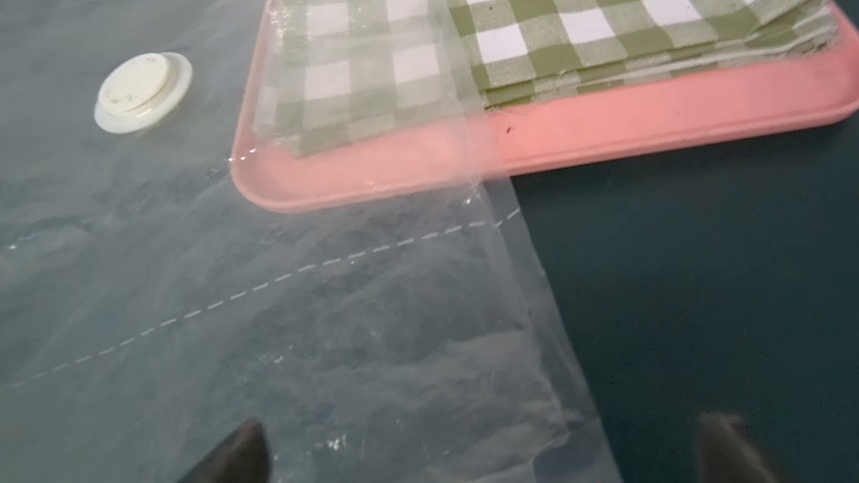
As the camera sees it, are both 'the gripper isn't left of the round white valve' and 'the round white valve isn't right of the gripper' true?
yes
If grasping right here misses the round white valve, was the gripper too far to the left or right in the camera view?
right
